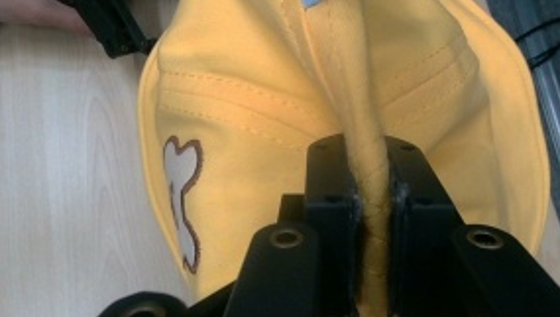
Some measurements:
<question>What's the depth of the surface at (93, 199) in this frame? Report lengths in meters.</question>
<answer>0.409</answer>
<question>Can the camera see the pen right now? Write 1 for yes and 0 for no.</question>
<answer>0</answer>
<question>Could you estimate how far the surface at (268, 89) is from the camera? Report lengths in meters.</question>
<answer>0.131</answer>
